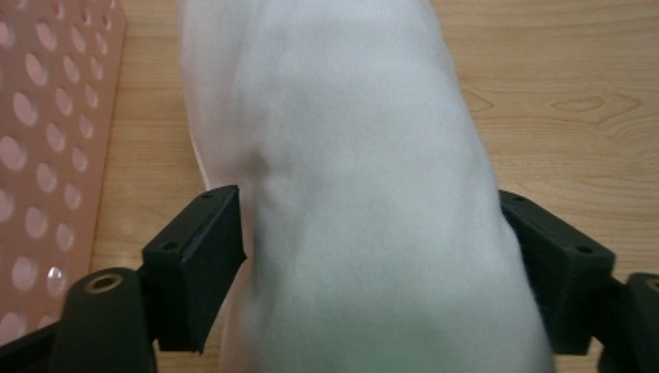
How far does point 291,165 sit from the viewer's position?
0.215 feet

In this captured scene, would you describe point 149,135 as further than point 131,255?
Yes

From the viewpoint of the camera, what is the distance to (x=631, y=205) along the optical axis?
174 mm

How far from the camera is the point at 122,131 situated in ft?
0.533

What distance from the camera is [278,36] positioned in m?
0.079

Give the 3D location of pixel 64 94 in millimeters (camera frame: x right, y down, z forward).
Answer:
(-96, -34, 121)

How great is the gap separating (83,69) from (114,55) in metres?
0.038

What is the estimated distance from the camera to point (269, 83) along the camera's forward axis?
0.076 metres

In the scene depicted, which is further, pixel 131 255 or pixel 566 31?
pixel 566 31

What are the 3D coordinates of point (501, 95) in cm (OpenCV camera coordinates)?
(10.1, -5.4, 19.7)

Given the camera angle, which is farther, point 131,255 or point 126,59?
point 126,59

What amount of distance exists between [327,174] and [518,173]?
5.97 inches

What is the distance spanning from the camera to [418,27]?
82 mm

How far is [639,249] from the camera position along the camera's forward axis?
16.4 centimetres

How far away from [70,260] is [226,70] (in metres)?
0.092

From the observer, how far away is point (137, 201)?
149 mm

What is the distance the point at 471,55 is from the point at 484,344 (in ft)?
0.661
